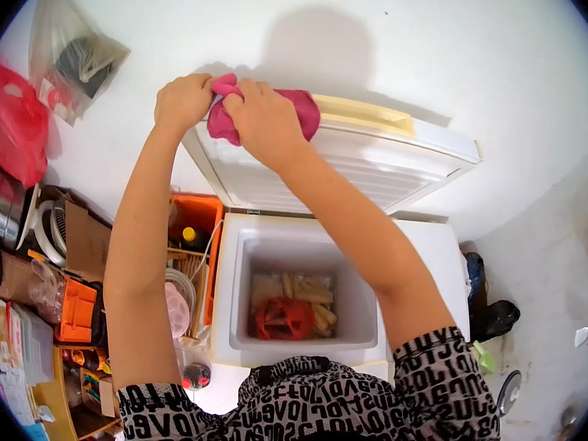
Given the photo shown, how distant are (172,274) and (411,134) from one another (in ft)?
2.11

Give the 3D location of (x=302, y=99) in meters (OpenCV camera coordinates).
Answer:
(0.012, -0.175, 0.293)

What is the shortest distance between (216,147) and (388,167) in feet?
1.02

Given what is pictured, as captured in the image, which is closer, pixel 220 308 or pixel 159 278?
pixel 159 278

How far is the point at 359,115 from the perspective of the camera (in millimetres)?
315

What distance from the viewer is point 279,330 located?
34.01 inches

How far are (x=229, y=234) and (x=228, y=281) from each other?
0.538 feet

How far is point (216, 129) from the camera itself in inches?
10.97

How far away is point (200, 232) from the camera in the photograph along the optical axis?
732 millimetres

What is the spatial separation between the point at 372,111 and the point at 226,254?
0.61m

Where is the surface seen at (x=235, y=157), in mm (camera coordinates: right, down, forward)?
(-105, -113, 386)

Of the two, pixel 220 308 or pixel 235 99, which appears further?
pixel 220 308

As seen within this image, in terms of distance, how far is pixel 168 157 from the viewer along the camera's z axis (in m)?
0.24

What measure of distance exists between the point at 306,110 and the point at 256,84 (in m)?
0.08

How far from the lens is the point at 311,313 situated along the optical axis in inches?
39.74

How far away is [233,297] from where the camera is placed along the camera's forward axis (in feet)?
2.21

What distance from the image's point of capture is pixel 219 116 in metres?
0.26

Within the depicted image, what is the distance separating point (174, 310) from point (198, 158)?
40.3 centimetres

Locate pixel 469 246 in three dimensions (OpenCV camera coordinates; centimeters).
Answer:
(115.0, 17.2, 115.7)

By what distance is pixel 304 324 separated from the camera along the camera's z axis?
3.049ft
